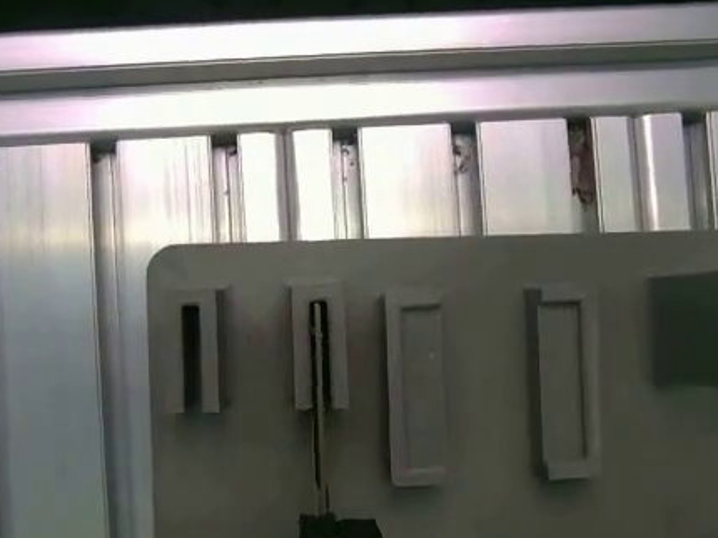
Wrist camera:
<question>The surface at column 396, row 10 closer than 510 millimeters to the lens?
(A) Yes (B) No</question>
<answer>B</answer>
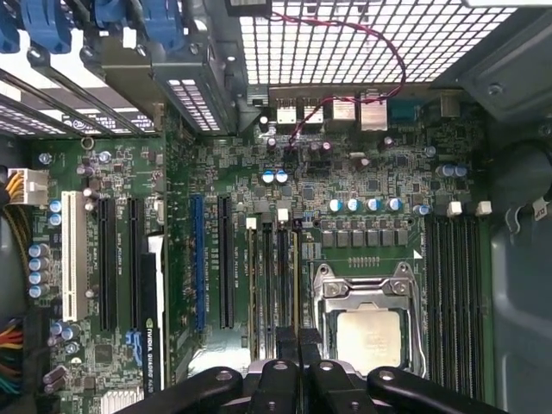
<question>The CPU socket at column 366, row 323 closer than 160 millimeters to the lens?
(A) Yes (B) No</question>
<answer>B</answer>
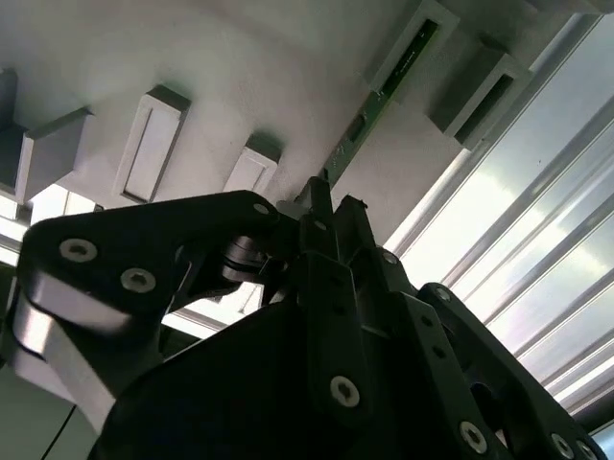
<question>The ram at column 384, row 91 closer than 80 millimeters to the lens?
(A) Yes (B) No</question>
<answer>B</answer>
